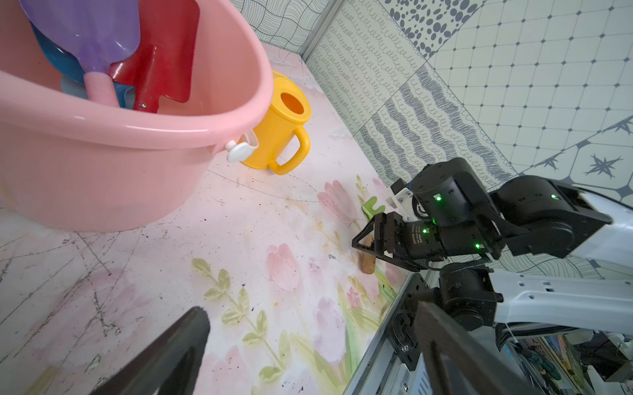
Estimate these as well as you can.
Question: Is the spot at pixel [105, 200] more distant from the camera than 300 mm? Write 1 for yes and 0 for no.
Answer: 0

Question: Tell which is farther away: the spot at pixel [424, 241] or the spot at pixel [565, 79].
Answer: spot at pixel [565, 79]

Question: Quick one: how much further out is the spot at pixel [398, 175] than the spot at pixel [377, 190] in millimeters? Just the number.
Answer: 94

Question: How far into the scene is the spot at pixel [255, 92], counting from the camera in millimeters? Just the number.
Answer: 176

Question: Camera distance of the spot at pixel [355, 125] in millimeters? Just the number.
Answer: 776

